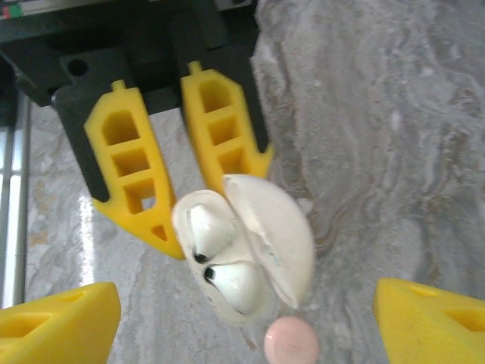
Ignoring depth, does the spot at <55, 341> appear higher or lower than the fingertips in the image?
Lower.
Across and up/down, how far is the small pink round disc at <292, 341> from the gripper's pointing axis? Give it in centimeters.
Right 4.2 cm; down 16.7 cm.
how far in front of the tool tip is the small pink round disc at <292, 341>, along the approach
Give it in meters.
0.106 m.
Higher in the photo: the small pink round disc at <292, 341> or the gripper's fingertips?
The gripper's fingertips.
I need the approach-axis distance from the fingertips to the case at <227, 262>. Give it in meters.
0.007 m.
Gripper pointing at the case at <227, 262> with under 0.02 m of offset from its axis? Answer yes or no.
Yes.
